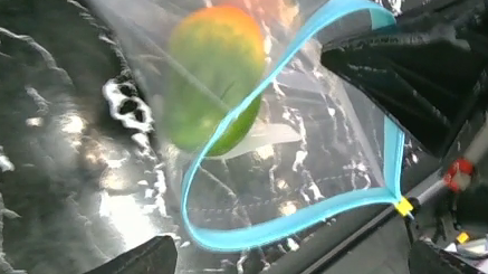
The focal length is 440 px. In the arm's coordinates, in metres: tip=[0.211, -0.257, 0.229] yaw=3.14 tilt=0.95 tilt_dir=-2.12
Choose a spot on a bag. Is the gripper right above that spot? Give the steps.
Bag: at (271, 147)
Going straight down, the gripper lands at: (123, 190)
Gap right in the image ≈ 0.131 m
Gap up in the image ≈ 0.034 m
Image right, in the arm's axes = (cos(yaw), sin(yaw)) = (cos(3.14), sin(3.14)) = (-1.000, 0.002)
Image up, in the arm's axes = (-sin(yaw), cos(yaw)) = (-0.002, -1.000)
Move = gap right × image right + gap up × image up = 0.131 × (-1.000, 0.002) + 0.034 × (-0.002, -1.000) = (-0.131, -0.034) m
New position = tip + move = (0.211, -0.257) + (-0.131, -0.034) = (0.080, -0.291) m
Distance to move = √((-0.131)² + (-0.034)²) = 0.135 m
Lined up (within 0.02 m)? 0.135 ≥ 0.02, so no
